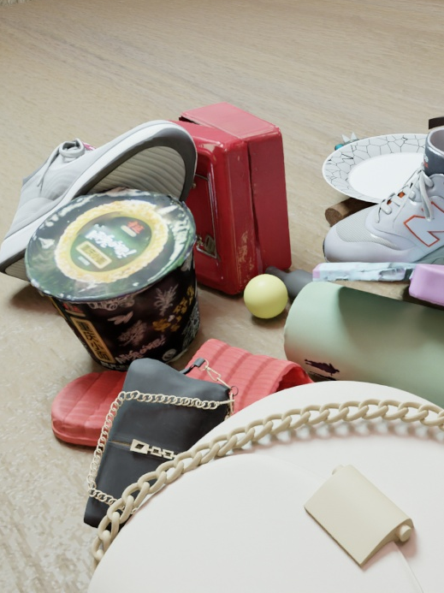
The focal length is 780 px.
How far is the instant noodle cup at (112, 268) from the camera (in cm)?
66.3
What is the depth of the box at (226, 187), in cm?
77.8
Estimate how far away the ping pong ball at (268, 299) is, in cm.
71.4
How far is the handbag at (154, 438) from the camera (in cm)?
50.7
